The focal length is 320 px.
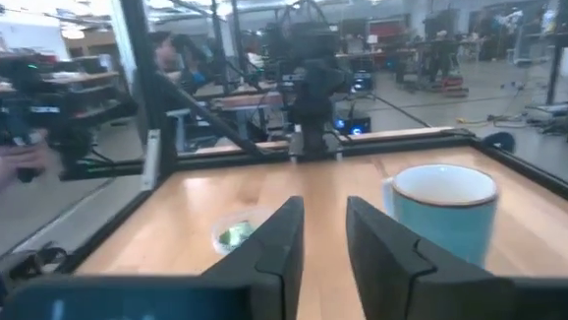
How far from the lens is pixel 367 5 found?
4531 mm

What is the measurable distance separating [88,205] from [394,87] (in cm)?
470.1

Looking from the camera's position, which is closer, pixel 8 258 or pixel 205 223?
pixel 8 258

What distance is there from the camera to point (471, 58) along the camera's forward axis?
438.2 centimetres

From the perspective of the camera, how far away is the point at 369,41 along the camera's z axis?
4659 millimetres

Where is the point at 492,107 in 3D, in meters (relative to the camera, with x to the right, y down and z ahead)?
(2.632, -0.656, 3.880)

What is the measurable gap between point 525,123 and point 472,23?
64.07 inches

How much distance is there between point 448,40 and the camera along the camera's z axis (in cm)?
439.4

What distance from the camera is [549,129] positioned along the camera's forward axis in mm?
3414

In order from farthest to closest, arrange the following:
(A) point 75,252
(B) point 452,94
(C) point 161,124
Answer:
1. (B) point 452,94
2. (C) point 161,124
3. (A) point 75,252

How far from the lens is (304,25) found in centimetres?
60.3

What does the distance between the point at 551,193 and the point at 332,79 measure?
0.397 m

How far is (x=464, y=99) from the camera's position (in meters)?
4.213

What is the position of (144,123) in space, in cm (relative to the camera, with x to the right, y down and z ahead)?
(-32.6, -8.5, 75.6)

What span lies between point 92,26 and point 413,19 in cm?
408.8

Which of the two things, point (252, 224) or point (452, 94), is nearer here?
point (252, 224)

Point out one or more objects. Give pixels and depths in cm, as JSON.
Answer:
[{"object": "cup", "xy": [441, 222], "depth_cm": 26.2}]

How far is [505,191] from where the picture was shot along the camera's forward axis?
0.503 m
